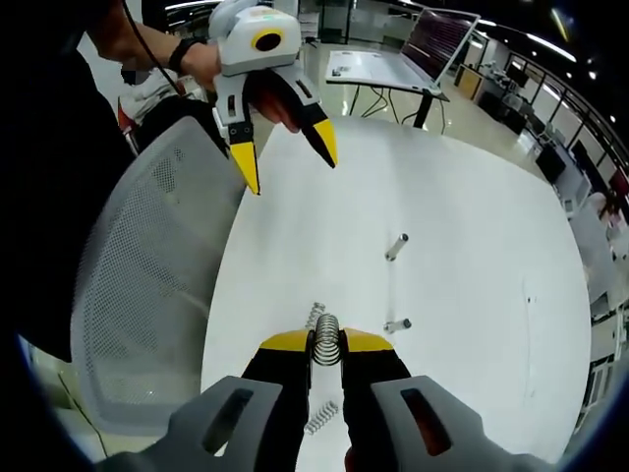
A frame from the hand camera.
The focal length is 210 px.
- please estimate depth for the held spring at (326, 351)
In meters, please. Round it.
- Approximately 0.11 m.
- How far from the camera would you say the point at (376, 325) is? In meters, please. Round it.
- Approximately 0.25 m.
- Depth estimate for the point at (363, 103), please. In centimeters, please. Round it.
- Approximately 203 cm.
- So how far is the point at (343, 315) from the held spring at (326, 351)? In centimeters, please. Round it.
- Approximately 15 cm.
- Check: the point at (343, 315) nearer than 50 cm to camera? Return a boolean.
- True
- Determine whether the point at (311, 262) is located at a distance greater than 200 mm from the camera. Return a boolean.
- True
